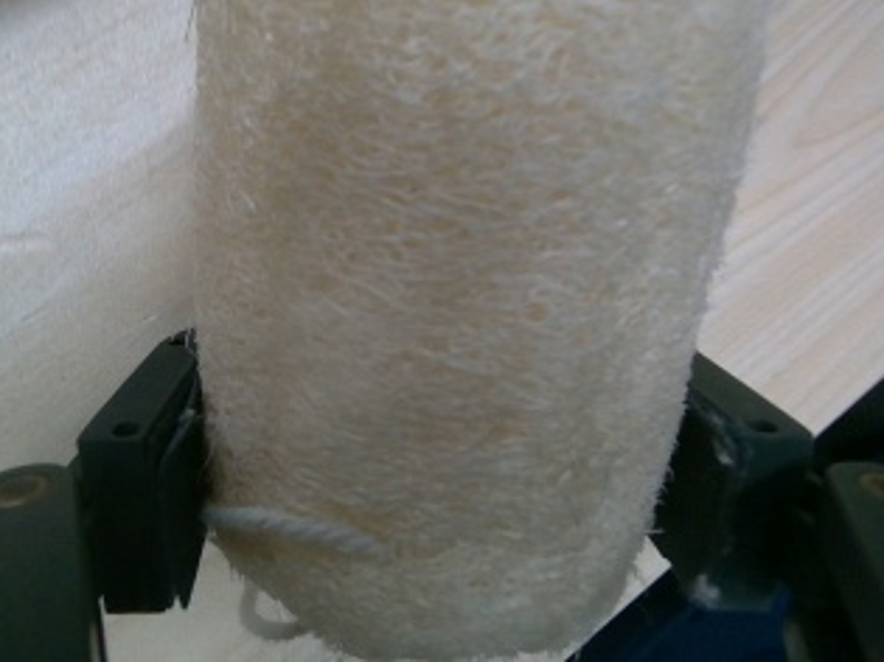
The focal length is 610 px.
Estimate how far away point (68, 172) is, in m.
0.10
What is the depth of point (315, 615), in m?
0.07
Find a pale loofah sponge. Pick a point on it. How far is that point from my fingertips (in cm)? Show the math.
Where the fingertips would meet: at (408, 366), depth ≈ 11.4 cm
Pale loofah sponge: at (472, 144), depth ≈ 5.0 cm
Ahead = object depth - fingertip depth = 5.0 - 11.4 = -6.4 cm
Right of the fingertips ≈ 0.0 cm
Down from the fingertips ≈ -2.2 cm
Straight-line distance = sqrt(ahead^2 + right^2 + down^2) = sqrt((-6.4)^2 + 0.0^2 + (-2.2)^2) = 6.8 cm
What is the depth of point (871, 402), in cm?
21.9
